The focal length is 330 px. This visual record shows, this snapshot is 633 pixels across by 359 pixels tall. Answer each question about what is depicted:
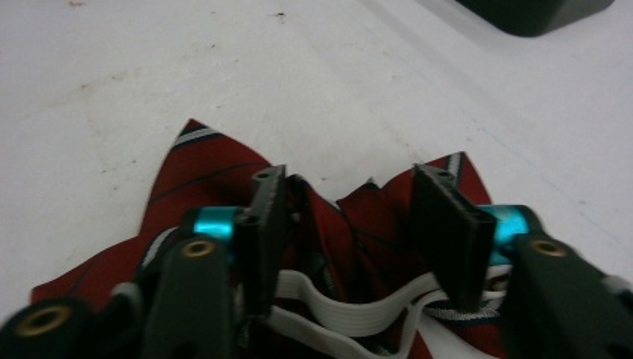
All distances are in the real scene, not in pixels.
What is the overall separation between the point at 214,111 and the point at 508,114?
0.14m

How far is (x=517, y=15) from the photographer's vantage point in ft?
0.62

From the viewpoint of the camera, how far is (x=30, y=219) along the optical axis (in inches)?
4.92

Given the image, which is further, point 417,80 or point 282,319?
point 417,80

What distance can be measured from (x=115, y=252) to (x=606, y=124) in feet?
0.69

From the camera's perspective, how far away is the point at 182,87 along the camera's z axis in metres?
0.17

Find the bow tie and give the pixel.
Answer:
(202,168)

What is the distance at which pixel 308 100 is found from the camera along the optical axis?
6.39 inches

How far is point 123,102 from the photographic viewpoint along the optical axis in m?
0.16

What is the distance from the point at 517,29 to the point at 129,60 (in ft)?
0.75

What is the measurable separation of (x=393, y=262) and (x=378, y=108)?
8.7cm

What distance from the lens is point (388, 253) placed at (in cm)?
9.7

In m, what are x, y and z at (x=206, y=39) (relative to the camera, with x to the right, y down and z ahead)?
(-0.066, -0.084, 0.194)

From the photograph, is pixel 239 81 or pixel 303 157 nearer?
pixel 303 157

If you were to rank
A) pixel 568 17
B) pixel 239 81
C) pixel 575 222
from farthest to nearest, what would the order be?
pixel 568 17 > pixel 239 81 > pixel 575 222

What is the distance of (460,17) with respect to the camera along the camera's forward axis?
0.678ft

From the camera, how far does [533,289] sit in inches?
2.16

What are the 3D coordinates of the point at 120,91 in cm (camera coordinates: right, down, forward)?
(-10.2, -4.5, 16.7)

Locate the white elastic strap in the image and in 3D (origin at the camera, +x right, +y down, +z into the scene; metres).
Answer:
[359, 314], at (0.011, 0.034, 0.081)
